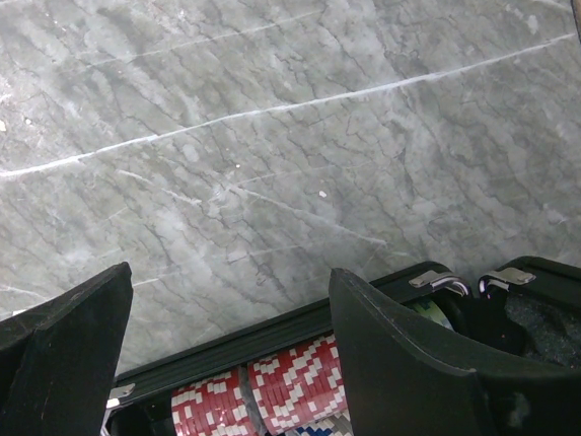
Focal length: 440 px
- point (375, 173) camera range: 245 millimeters.
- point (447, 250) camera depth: 262 millimeters.
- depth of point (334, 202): 245 millimeters.
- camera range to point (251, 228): 242 millimeters.
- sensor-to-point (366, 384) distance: 105 millimeters.
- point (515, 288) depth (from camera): 206 millimeters.
